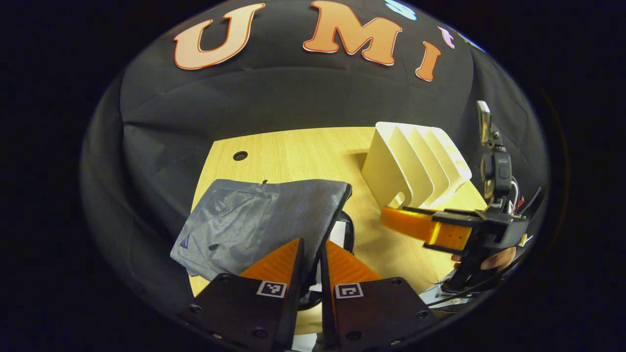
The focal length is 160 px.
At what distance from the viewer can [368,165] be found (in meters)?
0.46

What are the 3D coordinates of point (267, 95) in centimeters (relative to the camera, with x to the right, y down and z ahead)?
(-15.9, -34.8, 47.9)

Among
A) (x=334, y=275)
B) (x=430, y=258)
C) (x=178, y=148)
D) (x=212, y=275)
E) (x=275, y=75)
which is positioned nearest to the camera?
(x=334, y=275)

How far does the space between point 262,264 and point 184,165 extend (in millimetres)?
789

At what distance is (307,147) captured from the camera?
58.5 centimetres

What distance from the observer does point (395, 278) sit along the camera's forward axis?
61 mm

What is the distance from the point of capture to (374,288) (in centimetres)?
5.6

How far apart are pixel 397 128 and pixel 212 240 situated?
0.60m

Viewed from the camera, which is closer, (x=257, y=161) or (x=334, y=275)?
(x=334, y=275)

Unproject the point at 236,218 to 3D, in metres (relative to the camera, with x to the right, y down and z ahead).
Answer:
(-0.175, 0.103, 0.325)

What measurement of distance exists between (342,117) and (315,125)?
13.2 centimetres

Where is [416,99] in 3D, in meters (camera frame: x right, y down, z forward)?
(0.536, -0.461, 0.557)

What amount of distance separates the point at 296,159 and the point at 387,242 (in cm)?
41.3

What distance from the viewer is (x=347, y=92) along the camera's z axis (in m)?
0.53

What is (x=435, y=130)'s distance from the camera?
42.5 centimetres

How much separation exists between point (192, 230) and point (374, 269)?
45.3cm

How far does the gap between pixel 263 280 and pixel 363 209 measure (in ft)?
1.28

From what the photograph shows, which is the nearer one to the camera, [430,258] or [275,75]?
[430,258]

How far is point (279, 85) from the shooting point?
0.45 metres

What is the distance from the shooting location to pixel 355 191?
0.46 meters

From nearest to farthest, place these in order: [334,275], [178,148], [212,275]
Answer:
[334,275] → [212,275] → [178,148]

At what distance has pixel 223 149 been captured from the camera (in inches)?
22.12

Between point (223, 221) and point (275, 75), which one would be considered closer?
point (223, 221)
